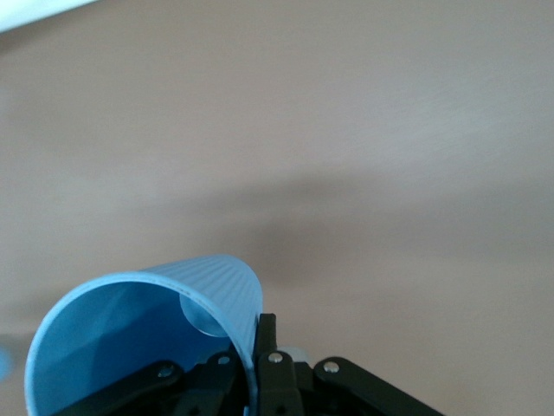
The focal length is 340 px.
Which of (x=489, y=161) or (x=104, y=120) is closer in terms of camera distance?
(x=489, y=161)

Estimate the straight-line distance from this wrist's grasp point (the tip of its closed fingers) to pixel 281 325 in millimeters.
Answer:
270

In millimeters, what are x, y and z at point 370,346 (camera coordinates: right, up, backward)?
(109, -162, -395)

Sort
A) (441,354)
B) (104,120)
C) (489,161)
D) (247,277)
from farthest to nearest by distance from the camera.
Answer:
(104,120)
(441,354)
(489,161)
(247,277)

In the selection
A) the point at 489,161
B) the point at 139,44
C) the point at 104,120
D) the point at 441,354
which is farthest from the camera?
the point at 104,120

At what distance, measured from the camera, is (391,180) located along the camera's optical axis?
1.192 ft

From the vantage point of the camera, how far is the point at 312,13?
0.357 metres

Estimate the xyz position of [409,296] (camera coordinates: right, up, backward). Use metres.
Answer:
(0.147, -0.099, -0.376)

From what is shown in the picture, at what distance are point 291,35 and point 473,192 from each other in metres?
0.257

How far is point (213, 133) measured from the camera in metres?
0.404

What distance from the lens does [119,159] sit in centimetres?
44.1

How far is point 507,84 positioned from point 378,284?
0.242 meters

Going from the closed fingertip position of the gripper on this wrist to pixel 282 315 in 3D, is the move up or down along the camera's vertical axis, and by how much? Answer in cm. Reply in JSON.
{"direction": "down", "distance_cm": 7.3}

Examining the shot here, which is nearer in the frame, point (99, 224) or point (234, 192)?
point (234, 192)

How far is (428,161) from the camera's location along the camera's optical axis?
0.352 metres

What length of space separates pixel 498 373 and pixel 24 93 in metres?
0.692

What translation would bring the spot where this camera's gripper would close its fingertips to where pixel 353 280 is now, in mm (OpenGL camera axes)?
(97, -23, -225)

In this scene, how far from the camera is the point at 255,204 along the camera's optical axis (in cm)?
40.4

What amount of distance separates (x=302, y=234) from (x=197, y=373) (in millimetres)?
290

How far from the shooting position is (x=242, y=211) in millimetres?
409

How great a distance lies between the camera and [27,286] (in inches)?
20.31

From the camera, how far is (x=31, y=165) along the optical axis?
1.565 ft

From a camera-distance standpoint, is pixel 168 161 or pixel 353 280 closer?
pixel 353 280

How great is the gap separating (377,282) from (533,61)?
26.8cm

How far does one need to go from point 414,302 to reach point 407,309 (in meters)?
0.011

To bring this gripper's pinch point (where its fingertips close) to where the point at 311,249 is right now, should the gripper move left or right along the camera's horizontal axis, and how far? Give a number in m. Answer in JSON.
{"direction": "right", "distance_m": 0.049}

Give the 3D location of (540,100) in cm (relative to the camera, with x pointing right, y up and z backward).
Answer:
(25.2, 10.4, -32.0)
